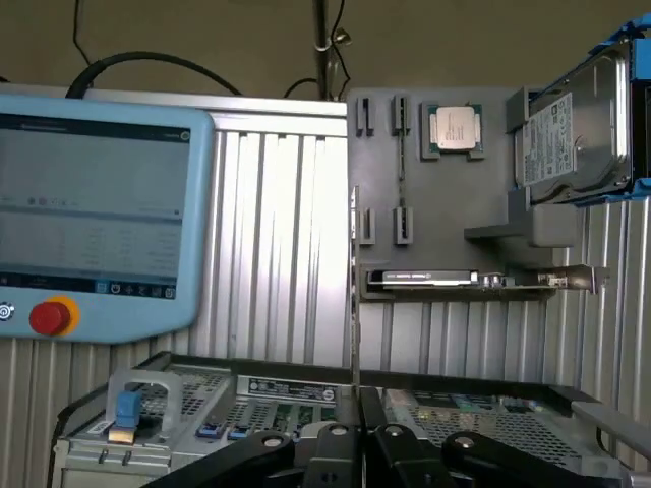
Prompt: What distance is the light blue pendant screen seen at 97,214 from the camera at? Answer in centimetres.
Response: 38.1

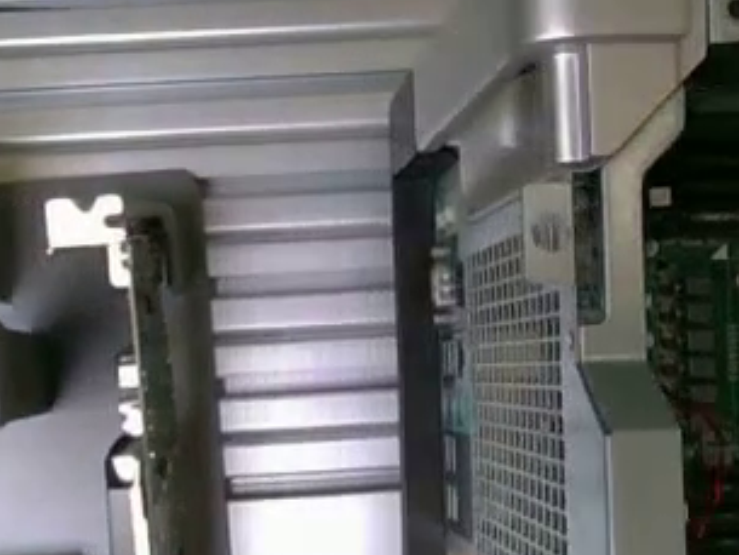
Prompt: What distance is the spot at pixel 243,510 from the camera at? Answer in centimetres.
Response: 36.8

